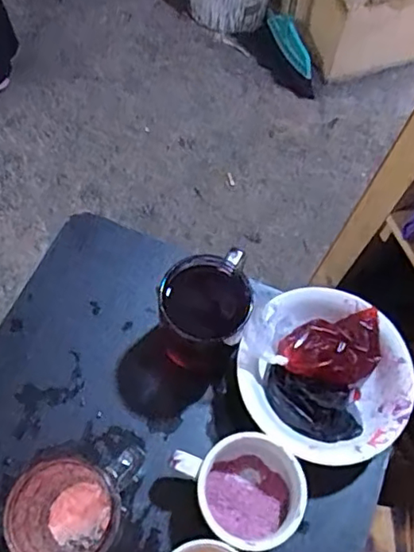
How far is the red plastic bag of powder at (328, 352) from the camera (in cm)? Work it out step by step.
Edge pixels: (277, 348), (380, 348)
Actual size ≈ 9.4 cm
Apparent size = 380 - 277 = 103 px
Focal length ≈ 570 px
Distance from the camera = focal length · actual size / apparent size = 570 · 9.4 / 103 = 52.0 cm
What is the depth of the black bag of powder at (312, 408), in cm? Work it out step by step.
Edge pixels: (264, 393), (362, 425)
Actual size ≈ 9.0 cm
Apparent size = √((362 - 264)² + (425 - 393)²) = 103 px
Distance from the camera = focal length · actual size / apparent size = 570 · 9.0 / 103 = 49.8 cm
